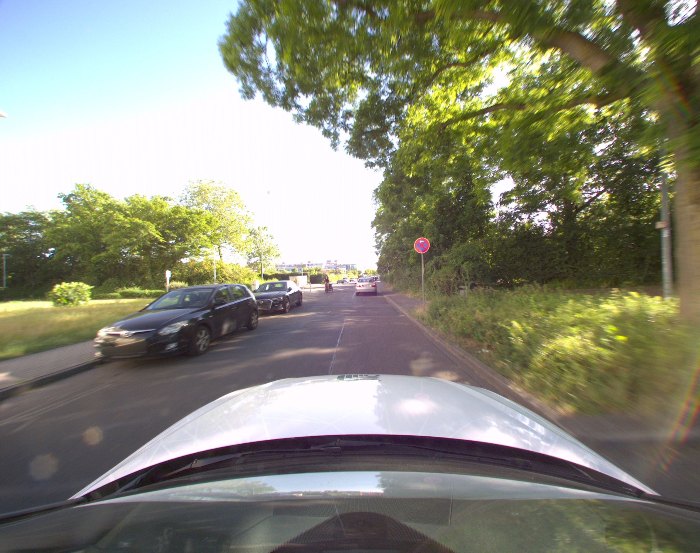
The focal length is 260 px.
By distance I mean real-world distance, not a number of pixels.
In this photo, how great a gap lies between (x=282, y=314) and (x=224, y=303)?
190 inches

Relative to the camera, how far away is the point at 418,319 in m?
8.71

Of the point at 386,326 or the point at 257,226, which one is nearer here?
the point at 386,326

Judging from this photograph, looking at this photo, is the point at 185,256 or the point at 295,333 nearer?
the point at 295,333

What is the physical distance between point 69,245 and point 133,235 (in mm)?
8088

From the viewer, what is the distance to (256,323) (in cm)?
825

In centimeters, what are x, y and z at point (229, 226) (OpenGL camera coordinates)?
(-1625, 620, -3403)

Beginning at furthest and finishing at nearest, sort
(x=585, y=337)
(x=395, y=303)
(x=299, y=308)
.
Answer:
1. (x=395, y=303)
2. (x=299, y=308)
3. (x=585, y=337)

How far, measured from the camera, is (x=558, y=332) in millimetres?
4370

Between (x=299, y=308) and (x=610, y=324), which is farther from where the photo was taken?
(x=299, y=308)

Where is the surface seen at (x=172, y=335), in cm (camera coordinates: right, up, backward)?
(-344, -114, -496)

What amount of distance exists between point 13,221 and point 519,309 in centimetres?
4573

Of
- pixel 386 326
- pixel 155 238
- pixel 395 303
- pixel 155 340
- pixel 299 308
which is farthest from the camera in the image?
pixel 155 238

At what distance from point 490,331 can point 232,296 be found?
6.34 metres

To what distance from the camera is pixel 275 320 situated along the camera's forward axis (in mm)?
9721

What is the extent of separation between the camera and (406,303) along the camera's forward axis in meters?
13.9

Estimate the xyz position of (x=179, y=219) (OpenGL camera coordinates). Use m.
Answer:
(-18.34, 5.77, -27.48)

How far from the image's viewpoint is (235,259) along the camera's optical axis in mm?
37052

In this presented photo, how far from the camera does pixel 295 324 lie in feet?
27.8

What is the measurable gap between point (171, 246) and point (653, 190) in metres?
41.5

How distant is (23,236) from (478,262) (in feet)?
159

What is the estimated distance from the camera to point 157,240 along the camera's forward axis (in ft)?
87.5

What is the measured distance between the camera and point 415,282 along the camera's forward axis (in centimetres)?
1737
